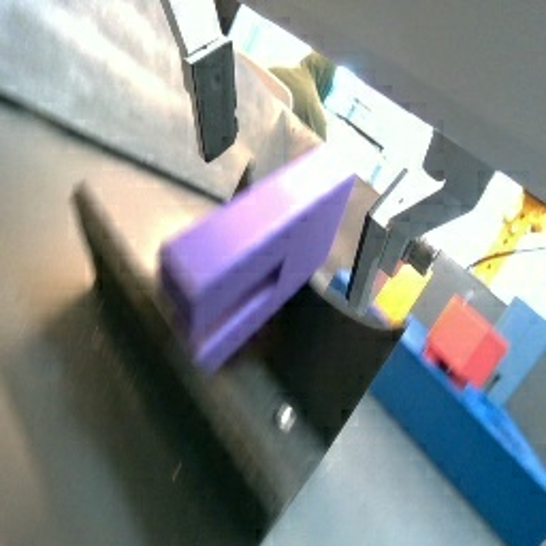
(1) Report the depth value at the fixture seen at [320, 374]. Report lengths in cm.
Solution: 18.6
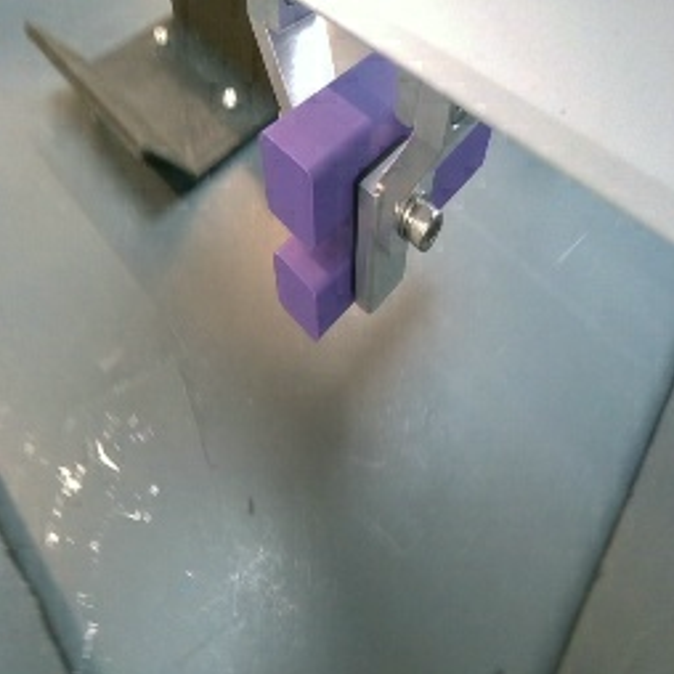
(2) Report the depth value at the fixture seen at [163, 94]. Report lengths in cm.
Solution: 27.0
